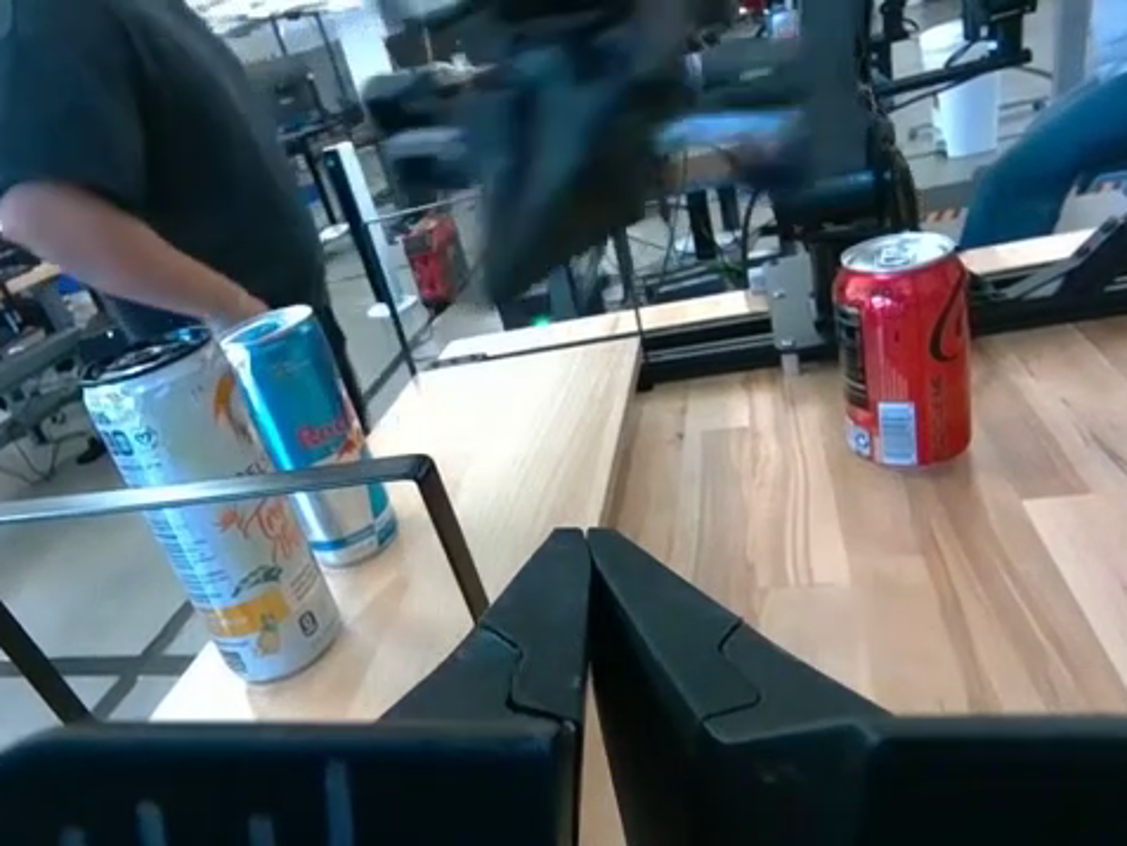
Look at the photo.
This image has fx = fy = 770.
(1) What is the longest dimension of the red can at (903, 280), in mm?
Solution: 125 millimeters
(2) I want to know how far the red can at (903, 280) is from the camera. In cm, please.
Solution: 37.5 centimeters
